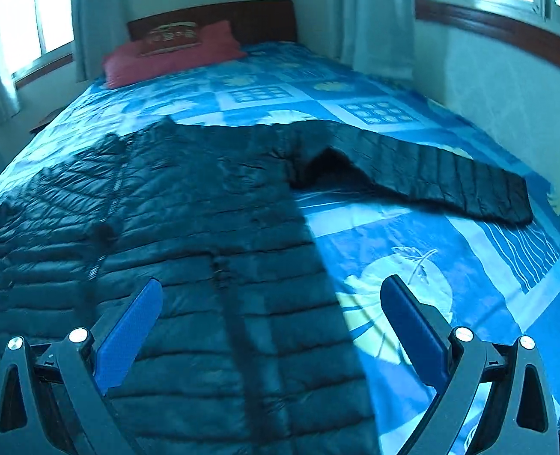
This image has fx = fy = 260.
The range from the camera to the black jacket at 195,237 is 0.286 m.
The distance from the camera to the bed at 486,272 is 0.247 m.
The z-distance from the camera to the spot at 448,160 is 0.373 m.
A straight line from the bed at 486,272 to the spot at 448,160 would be 0.213 m long.
